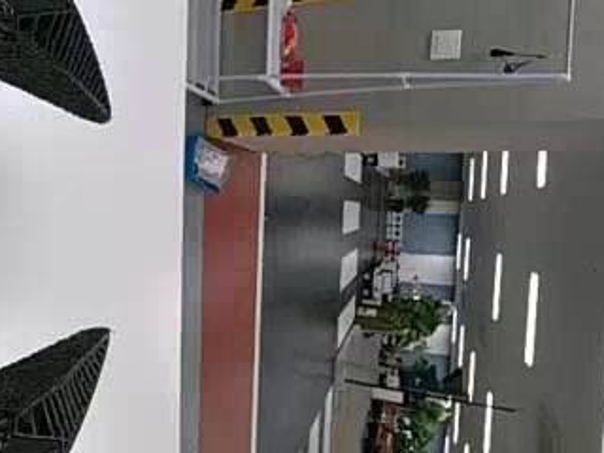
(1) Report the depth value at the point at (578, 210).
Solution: 4.51 metres.
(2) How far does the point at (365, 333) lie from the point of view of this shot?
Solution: 9.03 metres.
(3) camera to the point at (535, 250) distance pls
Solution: 5.97 metres.
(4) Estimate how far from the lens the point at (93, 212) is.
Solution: 0.34 metres.
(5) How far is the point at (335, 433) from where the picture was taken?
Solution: 6.68 metres.
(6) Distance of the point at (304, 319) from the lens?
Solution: 4.62 metres.
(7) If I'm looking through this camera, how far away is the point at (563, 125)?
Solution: 1.80 metres.
